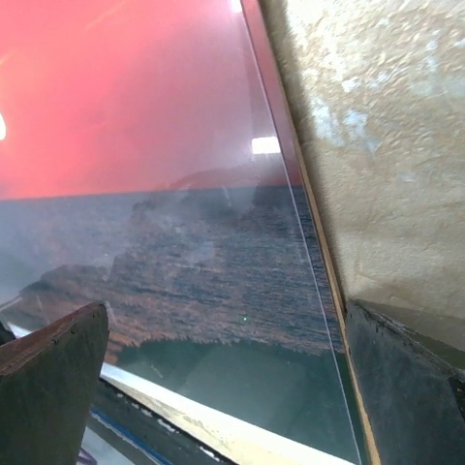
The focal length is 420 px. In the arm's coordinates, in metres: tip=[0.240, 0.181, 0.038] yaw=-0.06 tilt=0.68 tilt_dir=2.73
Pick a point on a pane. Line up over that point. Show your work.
Pane: pixel (77, 110)
Where the gripper would land: (265, 276)
Offset right in the image: about -0.101 m
Offset up in the image: about 0.048 m
Image right, in the arm's axes = (cos(yaw), sin(yaw)) = (cos(-0.06), sin(-0.06)) = (0.998, -0.060)
Image up, in the arm's axes = (-sin(yaw), cos(yaw)) = (0.060, 0.998)
Move = offset right * image right + offset up * image up = -0.101 * (0.998, -0.060) + 0.048 * (0.060, 0.998) = (-0.098, 0.054) m
New position = tip + move = (0.240, 0.181) + (-0.098, 0.054) = (0.142, 0.235) m
Distance to move = sqrt((-0.098)^2 + 0.054^2) = 0.112 m
Lined up to begin with (within 0.02 m)? 0.112 >= 0.02, so no
